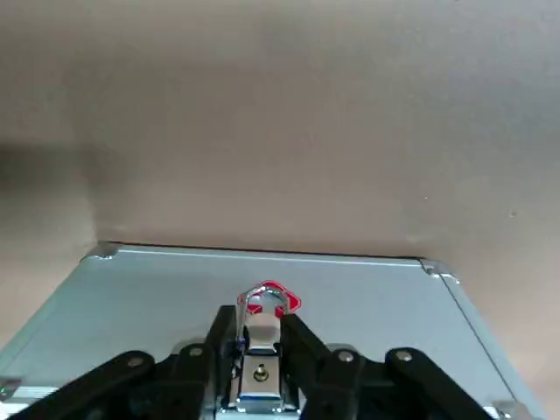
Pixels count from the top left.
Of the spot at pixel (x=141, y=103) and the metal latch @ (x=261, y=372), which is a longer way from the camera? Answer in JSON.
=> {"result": "spot at pixel (x=141, y=103)"}
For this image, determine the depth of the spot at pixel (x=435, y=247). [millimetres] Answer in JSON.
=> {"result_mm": 238}
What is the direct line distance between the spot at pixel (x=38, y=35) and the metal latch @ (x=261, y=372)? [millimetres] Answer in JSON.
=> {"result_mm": 202}
